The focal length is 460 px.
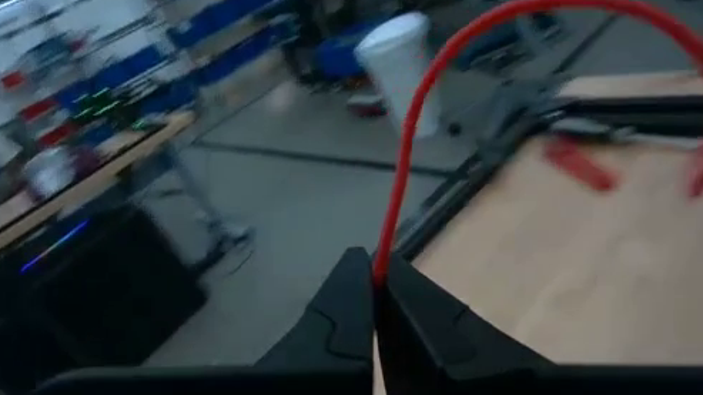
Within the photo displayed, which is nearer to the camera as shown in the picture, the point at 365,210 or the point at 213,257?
the point at 365,210

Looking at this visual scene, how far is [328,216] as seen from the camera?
245.6 cm

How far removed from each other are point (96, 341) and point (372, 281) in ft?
7.105

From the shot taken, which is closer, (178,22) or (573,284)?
(573,284)

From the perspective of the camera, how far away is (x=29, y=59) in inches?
147.41

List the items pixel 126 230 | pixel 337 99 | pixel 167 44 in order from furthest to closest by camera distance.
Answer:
pixel 167 44
pixel 337 99
pixel 126 230

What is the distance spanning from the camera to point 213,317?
2103mm

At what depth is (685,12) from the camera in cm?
267.2

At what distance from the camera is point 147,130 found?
237.2 cm

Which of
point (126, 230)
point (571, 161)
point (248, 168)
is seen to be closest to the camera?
point (571, 161)

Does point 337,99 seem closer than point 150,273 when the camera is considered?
No

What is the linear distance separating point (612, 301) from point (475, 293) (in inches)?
5.33

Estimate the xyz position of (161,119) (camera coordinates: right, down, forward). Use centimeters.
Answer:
(-103.4, -42.7, 246.9)

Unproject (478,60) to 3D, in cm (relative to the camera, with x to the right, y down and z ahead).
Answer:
(57.2, -62.0, 210.1)

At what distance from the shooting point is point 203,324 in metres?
2.090

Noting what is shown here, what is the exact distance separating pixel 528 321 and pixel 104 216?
2.085 metres

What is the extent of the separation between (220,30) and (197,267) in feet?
10.319

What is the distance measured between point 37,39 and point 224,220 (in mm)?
2555

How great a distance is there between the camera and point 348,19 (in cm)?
390.9

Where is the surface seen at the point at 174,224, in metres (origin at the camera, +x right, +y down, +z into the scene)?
(-1.238, 0.189, 3.181)

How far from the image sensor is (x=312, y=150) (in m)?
3.337

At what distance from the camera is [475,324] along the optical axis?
7.0cm

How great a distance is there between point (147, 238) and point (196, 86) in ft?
10.423
